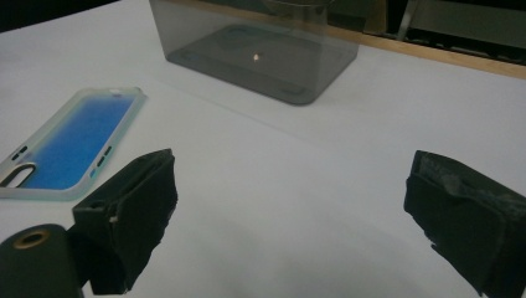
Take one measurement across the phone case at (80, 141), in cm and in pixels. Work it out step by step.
True size: about 15.4 cm
Opposite edges: (20, 198), (138, 88)
Apparent size = sqrt((138 - 20)^2 + (198 - 88)^2) = 161 px
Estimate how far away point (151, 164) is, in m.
0.08
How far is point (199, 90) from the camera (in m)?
0.31
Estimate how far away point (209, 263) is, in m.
0.17
